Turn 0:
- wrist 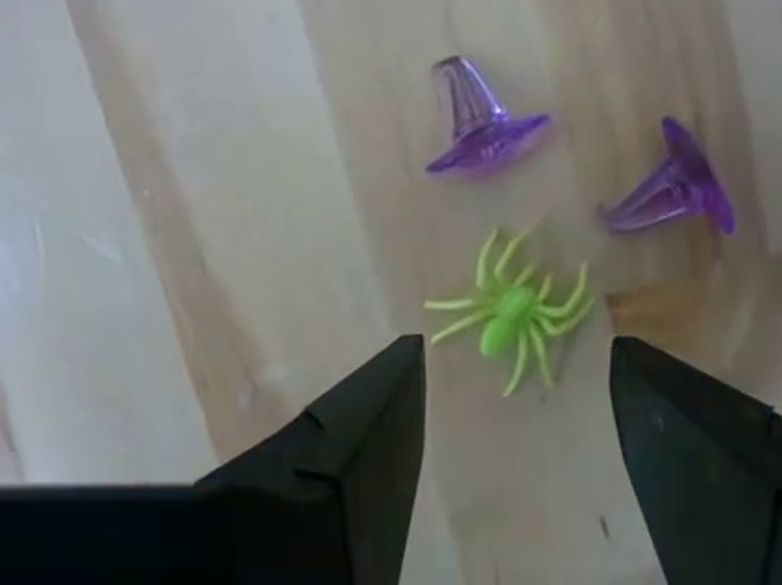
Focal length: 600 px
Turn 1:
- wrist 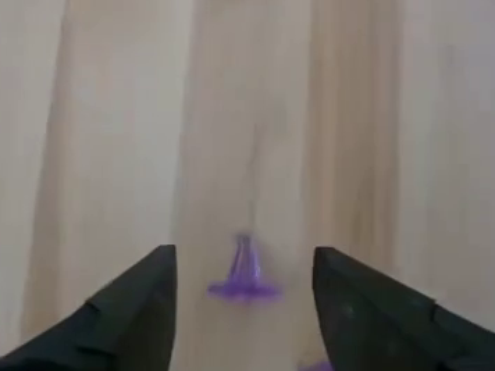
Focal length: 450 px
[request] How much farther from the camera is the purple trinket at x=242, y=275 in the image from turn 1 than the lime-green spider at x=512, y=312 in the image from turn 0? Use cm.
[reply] 3.2 cm
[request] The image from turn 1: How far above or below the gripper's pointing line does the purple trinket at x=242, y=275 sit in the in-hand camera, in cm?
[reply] Down by 2.5 cm
